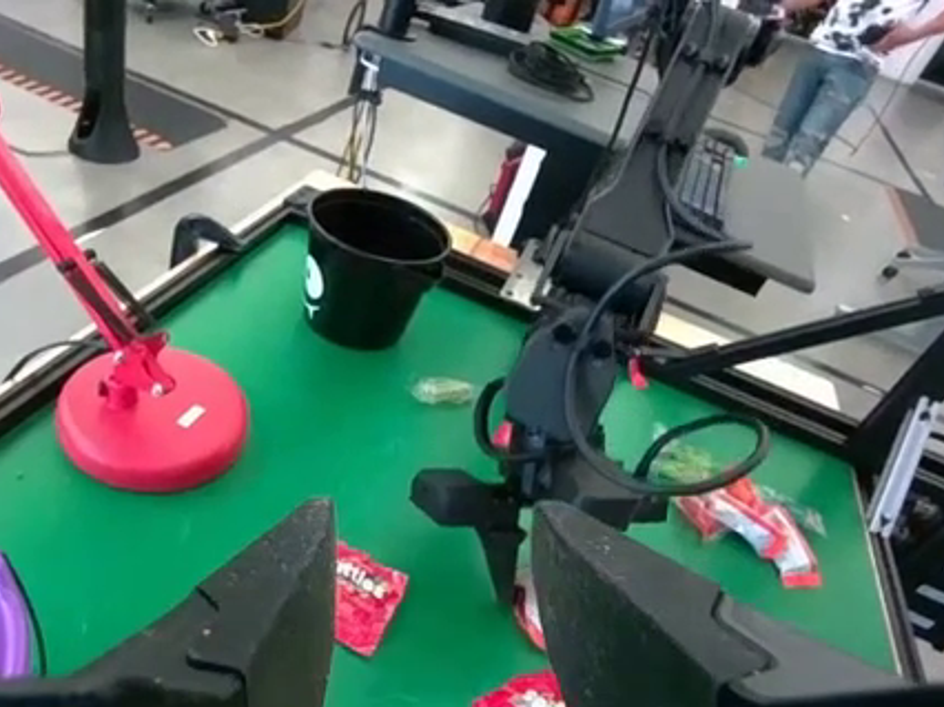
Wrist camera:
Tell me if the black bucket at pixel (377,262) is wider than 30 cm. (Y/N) N
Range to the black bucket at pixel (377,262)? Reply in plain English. I'd say 66.0 cm.
